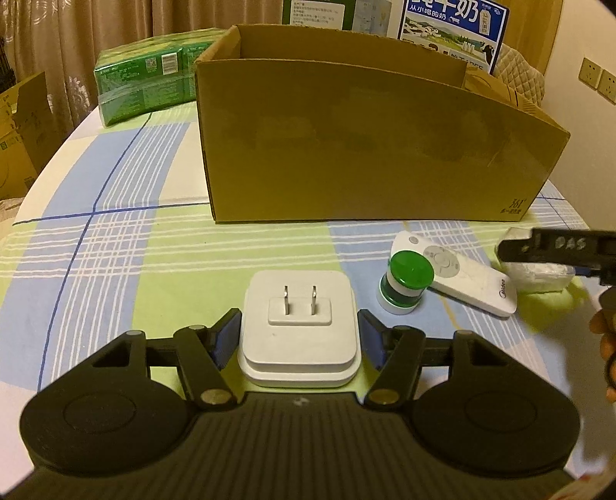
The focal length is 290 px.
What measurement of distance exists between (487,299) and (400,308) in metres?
0.073

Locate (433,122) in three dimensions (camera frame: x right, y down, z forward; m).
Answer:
(0.090, -0.083, 0.167)

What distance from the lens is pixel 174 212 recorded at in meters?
0.229

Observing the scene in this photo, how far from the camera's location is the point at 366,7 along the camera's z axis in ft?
1.147

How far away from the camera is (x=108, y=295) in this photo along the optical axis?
168 millimetres

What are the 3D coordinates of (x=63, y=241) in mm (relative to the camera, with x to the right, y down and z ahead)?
(-214, -3, 193)

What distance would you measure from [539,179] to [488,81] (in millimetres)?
159

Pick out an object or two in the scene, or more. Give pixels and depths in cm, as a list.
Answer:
- open cardboard box (362, 146): 18.1 cm
- white remote (458, 275): 19.1 cm
- small green-capped jar (404, 278): 16.4 cm
- bench (115, 239): 20.3 cm
- white plug adapter (299, 327): 13.2 cm

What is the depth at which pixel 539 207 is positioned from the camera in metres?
0.298

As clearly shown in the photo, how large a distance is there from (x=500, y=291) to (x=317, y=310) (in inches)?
6.05

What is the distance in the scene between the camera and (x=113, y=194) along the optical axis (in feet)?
0.783

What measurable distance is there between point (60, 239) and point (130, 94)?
24.4 centimetres

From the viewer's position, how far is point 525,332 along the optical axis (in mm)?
173

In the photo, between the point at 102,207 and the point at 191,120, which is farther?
the point at 191,120

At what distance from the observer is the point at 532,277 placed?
0.193 meters

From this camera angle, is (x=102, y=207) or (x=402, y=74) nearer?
(x=402, y=74)

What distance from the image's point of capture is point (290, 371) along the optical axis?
12.6cm

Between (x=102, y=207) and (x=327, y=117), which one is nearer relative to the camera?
(x=327, y=117)
